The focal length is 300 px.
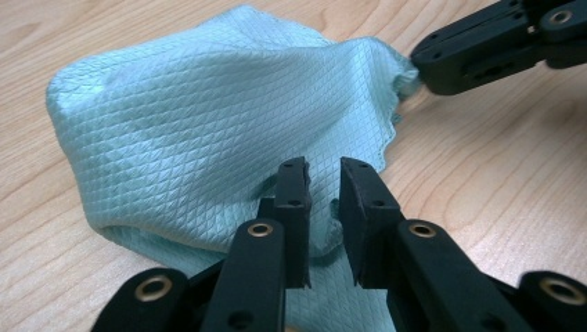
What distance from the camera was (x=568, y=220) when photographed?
0.392ft

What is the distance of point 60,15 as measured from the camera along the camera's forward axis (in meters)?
0.172

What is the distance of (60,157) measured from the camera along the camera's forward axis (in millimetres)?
129

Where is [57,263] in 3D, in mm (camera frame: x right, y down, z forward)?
(-85, 36, 108)

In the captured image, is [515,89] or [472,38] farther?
[515,89]

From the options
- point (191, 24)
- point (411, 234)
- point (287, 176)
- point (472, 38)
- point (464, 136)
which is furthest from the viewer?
point (191, 24)

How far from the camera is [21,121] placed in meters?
0.137

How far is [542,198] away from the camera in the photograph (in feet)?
0.406

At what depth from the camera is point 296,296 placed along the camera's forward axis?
8.6 centimetres

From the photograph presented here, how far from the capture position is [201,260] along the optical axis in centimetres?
9.4

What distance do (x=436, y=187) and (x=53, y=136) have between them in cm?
16.9

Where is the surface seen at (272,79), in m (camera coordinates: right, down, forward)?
(-0.006, -0.025, 0.088)

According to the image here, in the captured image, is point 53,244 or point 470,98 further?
point 470,98

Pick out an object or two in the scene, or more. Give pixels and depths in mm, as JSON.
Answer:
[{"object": "cloth", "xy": [208, 125], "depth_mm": 79}]

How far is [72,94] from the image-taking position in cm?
7.4

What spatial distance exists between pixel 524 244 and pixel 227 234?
11.2cm

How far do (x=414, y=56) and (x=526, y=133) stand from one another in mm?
73

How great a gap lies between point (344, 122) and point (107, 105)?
7.7 cm
